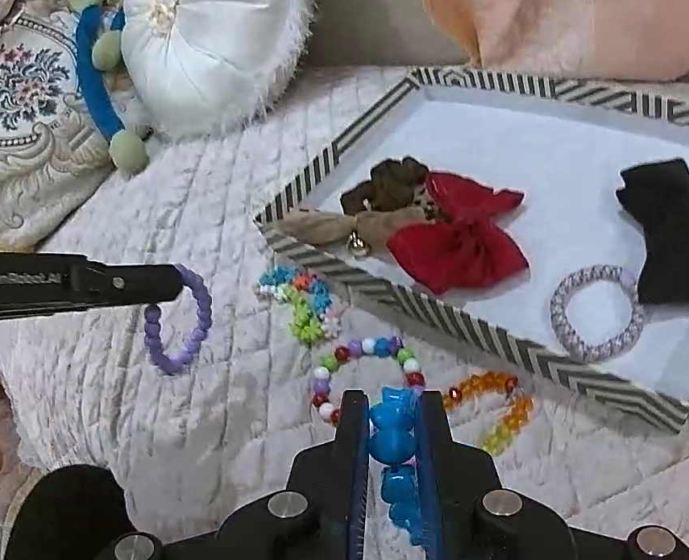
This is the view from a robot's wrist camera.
The distance between the camera and the spot at pixel (x=350, y=431) comes out to 10 centimetres.
Measured from the camera, the spot at pixel (x=414, y=51) is 59 centimetres away.
In camera coordinates, the spot at pixel (x=416, y=105) has a depth of 46 centimetres.
The spot at pixel (x=273, y=234) has a depth from the camera of 37 centimetres.
The spot at pixel (x=589, y=467) appears at a camera distance of 20 centimetres.
